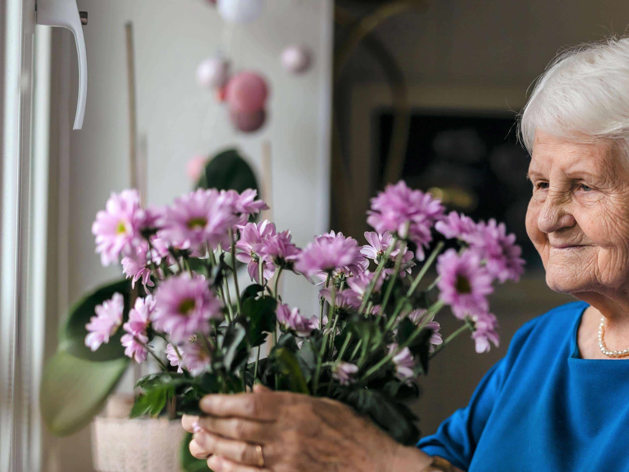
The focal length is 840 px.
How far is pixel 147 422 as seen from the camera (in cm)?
130

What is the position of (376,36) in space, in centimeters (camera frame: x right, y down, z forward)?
(11, -35, 147)

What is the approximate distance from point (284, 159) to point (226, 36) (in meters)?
0.24

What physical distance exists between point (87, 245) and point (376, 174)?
0.48 m

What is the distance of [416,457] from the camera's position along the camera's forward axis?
2.02 ft

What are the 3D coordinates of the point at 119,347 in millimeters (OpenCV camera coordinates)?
(-269, 158, 1247)

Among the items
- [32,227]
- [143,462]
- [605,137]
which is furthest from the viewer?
[143,462]

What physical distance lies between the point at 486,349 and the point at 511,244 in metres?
0.09

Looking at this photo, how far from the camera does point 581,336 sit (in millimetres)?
973

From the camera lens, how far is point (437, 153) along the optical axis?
1.40m

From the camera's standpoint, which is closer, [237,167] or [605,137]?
[605,137]

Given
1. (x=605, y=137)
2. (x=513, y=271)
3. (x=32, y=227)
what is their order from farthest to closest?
(x=32, y=227), (x=605, y=137), (x=513, y=271)

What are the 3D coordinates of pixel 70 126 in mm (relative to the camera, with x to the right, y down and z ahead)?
(-321, -146, 1205)

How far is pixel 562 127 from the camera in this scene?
835 millimetres

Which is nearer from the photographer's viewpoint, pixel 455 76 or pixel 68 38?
pixel 68 38

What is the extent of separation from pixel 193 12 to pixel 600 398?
3.40 ft

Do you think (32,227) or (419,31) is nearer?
(32,227)

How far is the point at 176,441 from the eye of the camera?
1.30m

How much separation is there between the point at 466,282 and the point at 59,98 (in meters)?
0.71

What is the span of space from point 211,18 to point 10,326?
32.3 inches

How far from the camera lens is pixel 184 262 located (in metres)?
0.62

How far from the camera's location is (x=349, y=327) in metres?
0.62

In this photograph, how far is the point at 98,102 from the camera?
1.39m
